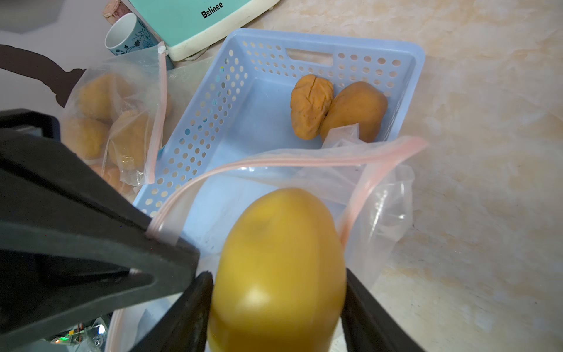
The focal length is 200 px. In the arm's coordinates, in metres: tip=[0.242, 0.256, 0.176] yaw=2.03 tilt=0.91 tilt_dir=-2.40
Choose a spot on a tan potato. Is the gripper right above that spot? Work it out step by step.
Tan potato: at (358, 105)
Where the gripper would land: (275, 281)
Gap right in the image ≈ 0.063 m
Gap up in the image ≈ 0.161 m
Image right, in the arm's axes = (cos(yaw), sin(yaw)) = (cos(2.03), sin(2.03)) = (-0.443, 0.896)
Image up, in the arm's axes = (-sin(yaw), cos(yaw)) = (-0.896, -0.443)
Move = gap right × image right + gap up × image up = 0.063 × (-0.443, 0.896) + 0.161 × (-0.896, -0.443) = (-0.172, -0.015) m
New position = tip + move = (0.242, 0.256) + (-0.172, -0.015) = (0.070, 0.241) m
Distance to move = √((-0.172)² + (-0.015)²) = 0.173 m
Lined up (within 0.02 m)? 0.173 ≥ 0.02, so no
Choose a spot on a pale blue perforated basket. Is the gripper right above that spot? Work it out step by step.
Pale blue perforated basket: at (235, 122)
Where the gripper would land: (275, 281)
Gap right in the image ≈ -0.127 m
Gap up in the image ≈ 0.211 m
Image right, in the arm's axes = (cos(yaw), sin(yaw)) = (cos(2.03), sin(2.03)) = (-0.443, 0.896)
Image up, in the arm's axes = (-sin(yaw), cos(yaw)) = (-0.896, -0.443)
Move = gap right × image right + gap up × image up = -0.127 × (-0.443, 0.896) + 0.211 × (-0.896, -0.443) = (-0.133, -0.207) m
New position = tip + move = (0.242, 0.256) + (-0.133, -0.207) = (0.109, 0.049) m
Distance to move = √((-0.133)² + (-0.207)²) = 0.246 m
Lined up (within 0.02 m)? 0.246 ≥ 0.02, so no
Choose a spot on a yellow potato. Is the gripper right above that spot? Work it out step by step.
Yellow potato: at (132, 127)
Where the gripper would land: (275, 281)
Gap right in the image ≈ -0.238 m
Gap up in the image ≈ 0.167 m
Image right, in the arm's axes = (cos(yaw), sin(yaw)) = (cos(2.03), sin(2.03)) = (-0.443, 0.896)
Image up, in the arm's axes = (-sin(yaw), cos(yaw)) = (-0.896, -0.443)
Move = gap right × image right + gap up × image up = -0.238 × (-0.443, 0.896) + 0.167 × (-0.896, -0.443) = (-0.044, -0.287) m
New position = tip + move = (0.242, 0.256) + (-0.044, -0.287) = (0.198, -0.031) m
Distance to move = √((-0.044)² + (-0.287)²) = 0.290 m
Lined up (within 0.02 m)? 0.290 ≥ 0.02, so no
